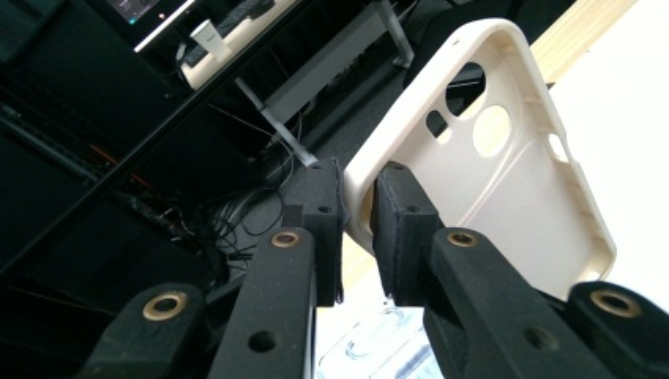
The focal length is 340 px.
### Which one is more in the foreground, the point at (586, 78) or the point at (70, 356)?
the point at (586, 78)

### Give me the range from the camera to the point at (240, 79). [centimetres]
142.4 cm

### Estimate the distance between the camera and the point at (114, 32). [centimetres]
113.0 cm

